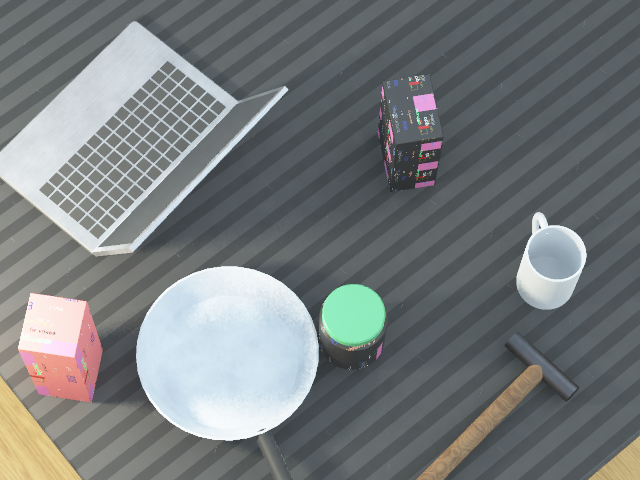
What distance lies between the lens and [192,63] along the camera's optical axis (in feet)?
8.38

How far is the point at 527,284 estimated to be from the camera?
2378 millimetres

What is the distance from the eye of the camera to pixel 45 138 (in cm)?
249.4

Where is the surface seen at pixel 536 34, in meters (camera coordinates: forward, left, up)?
(2.577, -0.312, 0.296)

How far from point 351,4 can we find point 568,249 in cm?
49.6

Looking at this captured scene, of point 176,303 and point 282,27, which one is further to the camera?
point 282,27

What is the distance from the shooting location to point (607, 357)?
2.40 meters

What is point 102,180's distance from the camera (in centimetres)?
247.1

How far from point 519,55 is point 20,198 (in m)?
0.74

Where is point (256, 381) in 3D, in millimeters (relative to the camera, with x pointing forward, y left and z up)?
(2377, 84, -188)

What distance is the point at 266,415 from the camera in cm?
236.0

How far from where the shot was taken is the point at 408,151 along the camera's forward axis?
236.3 cm

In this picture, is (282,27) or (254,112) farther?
(282,27)

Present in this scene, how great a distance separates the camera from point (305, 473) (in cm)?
233.6

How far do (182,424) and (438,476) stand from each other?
0.34 m

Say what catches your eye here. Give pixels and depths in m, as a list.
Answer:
- box (61, 347): 2.189 m
- laptop (127, 142): 2.493 m

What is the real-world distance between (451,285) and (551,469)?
0.28 meters
